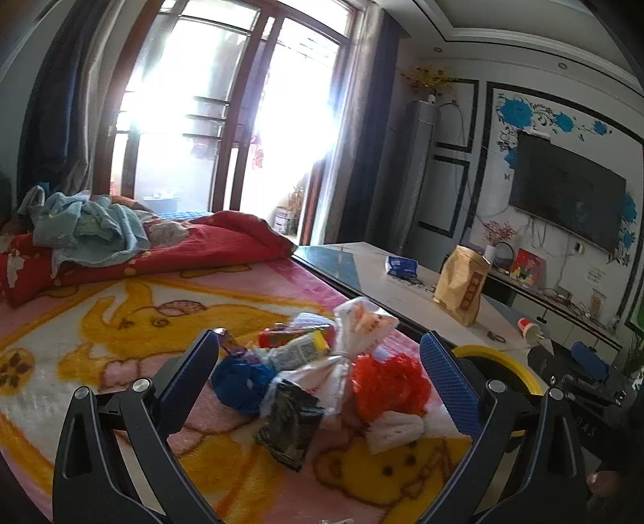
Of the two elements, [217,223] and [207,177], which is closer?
[217,223]

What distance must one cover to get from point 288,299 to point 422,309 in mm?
594

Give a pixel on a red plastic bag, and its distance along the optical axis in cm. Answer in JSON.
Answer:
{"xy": [389, 387], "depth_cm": 21.0}

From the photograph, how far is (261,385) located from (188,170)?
63.11 inches

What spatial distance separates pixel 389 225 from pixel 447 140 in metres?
1.154

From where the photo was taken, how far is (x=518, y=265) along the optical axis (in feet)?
5.652

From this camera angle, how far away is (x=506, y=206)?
5.867ft

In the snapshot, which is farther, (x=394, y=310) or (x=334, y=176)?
(x=334, y=176)

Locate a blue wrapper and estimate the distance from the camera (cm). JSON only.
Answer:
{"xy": [242, 383], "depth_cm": 21.4}

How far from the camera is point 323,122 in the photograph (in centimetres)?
190.6

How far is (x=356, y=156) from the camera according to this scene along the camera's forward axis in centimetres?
187.2

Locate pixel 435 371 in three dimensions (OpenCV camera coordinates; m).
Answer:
(0.049, 0.046, 0.092)

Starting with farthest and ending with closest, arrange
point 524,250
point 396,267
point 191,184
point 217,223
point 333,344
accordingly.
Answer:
point 524,250 → point 191,184 → point 396,267 → point 217,223 → point 333,344

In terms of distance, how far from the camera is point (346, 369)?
8.86 inches

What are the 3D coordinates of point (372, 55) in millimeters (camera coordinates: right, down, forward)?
(449, -1806, 1537)

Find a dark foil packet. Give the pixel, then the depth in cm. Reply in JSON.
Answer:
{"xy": [288, 427], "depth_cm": 16.0}

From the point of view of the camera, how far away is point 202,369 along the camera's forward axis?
0.088 metres

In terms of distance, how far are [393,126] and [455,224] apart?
1.153 meters

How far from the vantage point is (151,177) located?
1220 millimetres

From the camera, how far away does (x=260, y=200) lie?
9.034 feet
